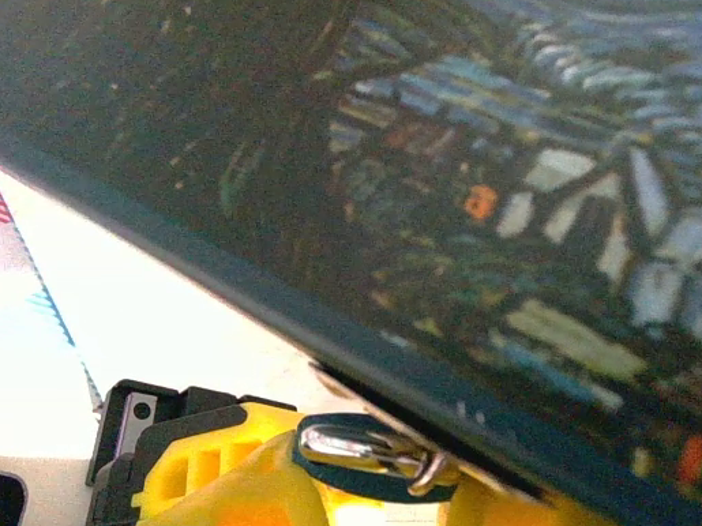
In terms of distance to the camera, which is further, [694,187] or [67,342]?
[67,342]

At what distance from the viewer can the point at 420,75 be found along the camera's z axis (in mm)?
69

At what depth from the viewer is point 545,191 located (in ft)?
0.201

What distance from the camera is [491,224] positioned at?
6.2cm

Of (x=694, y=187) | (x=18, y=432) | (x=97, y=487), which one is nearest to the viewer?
(x=694, y=187)

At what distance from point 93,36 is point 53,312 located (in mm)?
703

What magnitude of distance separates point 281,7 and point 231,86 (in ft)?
0.045

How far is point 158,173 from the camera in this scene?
7.2 centimetres

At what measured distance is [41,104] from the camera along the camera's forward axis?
0.079m

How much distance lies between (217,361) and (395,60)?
0.372 metres

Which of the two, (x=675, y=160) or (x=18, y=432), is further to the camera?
(x=18, y=432)

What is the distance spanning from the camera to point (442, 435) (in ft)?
0.202

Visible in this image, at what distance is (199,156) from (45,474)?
128mm

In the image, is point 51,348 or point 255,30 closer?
point 255,30

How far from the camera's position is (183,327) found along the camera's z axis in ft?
1.401

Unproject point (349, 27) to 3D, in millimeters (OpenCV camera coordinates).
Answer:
(0, -32, 73)

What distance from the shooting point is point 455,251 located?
0.062 meters

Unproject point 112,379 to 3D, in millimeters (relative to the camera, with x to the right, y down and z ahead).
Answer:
(-267, 131, 611)

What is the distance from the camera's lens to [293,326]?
6.4 cm

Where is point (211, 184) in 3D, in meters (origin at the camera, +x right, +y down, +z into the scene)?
(-0.018, -0.010, 0.070)

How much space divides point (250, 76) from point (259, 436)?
3.67 inches

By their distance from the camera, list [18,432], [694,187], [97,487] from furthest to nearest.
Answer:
1. [18,432]
2. [97,487]
3. [694,187]

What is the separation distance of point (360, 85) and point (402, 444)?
0.049 m
